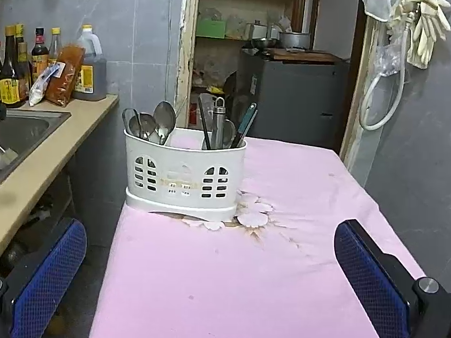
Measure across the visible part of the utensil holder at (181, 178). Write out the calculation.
True size ≈ 17.8 cm
Edge pixels: (127, 163), (241, 181)
Size in pixels = √((241 - 127)² + (181 - 163)²) = 115 px
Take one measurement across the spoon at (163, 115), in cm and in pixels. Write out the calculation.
True size ≈ 5.3 cm
Edge pixels: (160, 102), (169, 134)
Size in pixels = √((169 - 160)² + (134 - 102)²) = 33 px
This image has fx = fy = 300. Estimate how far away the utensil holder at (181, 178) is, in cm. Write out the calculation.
Depth = focal length × true size / size in pixels = 300 × 17.8 / 115 = 46.4 cm
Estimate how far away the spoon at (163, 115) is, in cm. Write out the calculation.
Depth = focal length × true size / size in pixels = 300 × 5.3 / 33 = 48.2 cm
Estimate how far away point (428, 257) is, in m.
0.726
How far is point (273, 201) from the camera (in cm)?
52.7
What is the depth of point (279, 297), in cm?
32.9
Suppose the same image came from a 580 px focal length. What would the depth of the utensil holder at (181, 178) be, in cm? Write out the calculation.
Depth = focal length × true size / size in pixels = 580 × 17.8 / 115 = 89.8 cm
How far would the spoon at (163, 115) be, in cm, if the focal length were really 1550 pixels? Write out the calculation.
Depth = focal length × true size / size in pixels = 1550 × 5.3 / 33 = 248.9 cm
